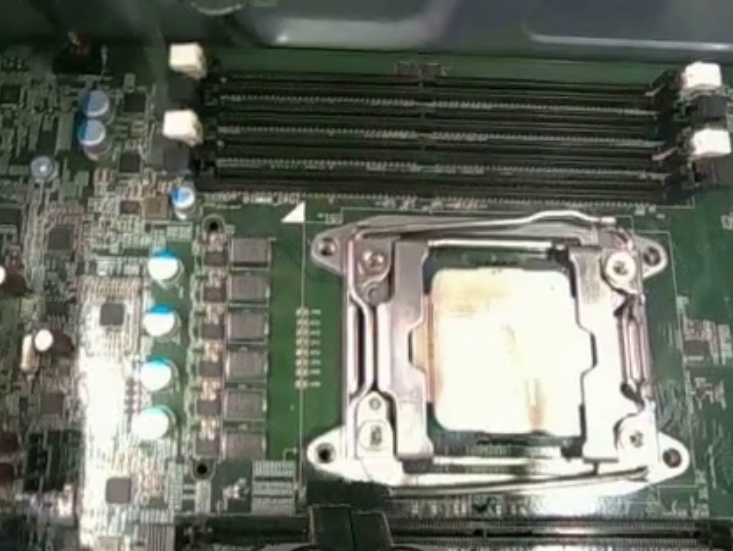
Question: Measure the cpu @ (505, 341) to the motherboard @ (97, 341), straight line. Give it in centimetres. Tell me briefly.
Answer: Just about 11 centimetres.

Question: Measure the spot at pixel (572, 234) to the spot at pixel (625, 543), straight line. Give it in centimetres. Tell me briefly.
Answer: Just about 8 centimetres.

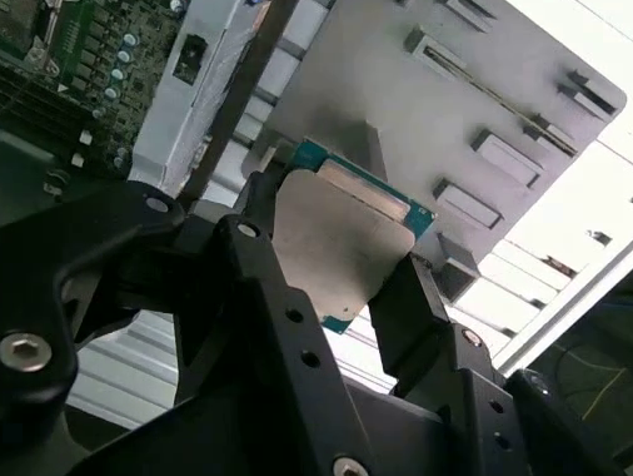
Question: Measure the spot at pixel (423, 360) to the spot at pixel (491, 1), straight line. Give it in centimetres. Tell me briefly.
Answer: Just about 28 centimetres.

Question: Measure the spot at pixel (494, 420) to the cpu @ (334, 231), straight line. Give it in centimetres. Tell me briefly.
Answer: Just about 7 centimetres.

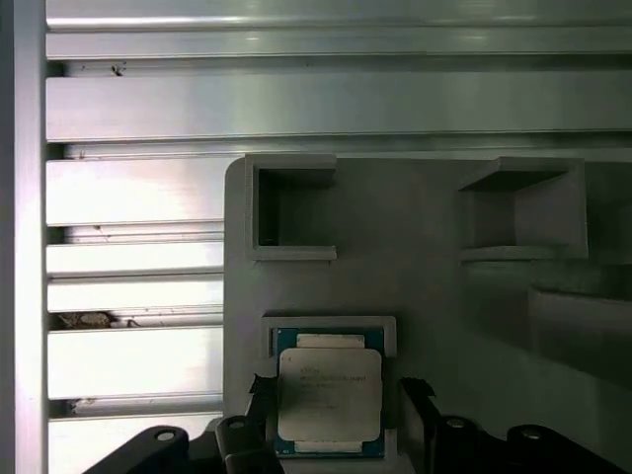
Question: Measure the cpu @ (330, 393) to the spot at pixel (629, 99), straight line. Give it in centimetres. Tell me briefly.
Answer: Just about 20 centimetres.

Question: Measure the spot at pixel (136, 72) to the spot at pixel (288, 215), straight line. Give it in centimetres. Tell me briefly.
Answer: Just about 10 centimetres.

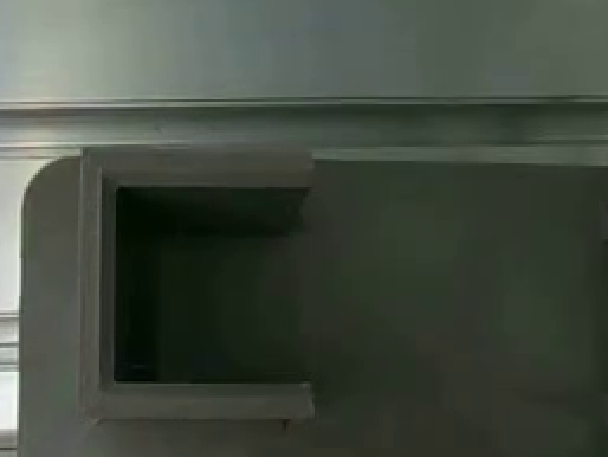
Question: Measure the spot at pixel (157, 351) to the spot at pixel (251, 171), straight line. Give it in centimetres. Tell me briefly.
Answer: Just about 5 centimetres.

Question: Measure the spot at pixel (377, 207) to the spot at pixel (140, 406), straight line. Give it in centimetres. Tell me briefly.
Answer: Just about 7 centimetres.

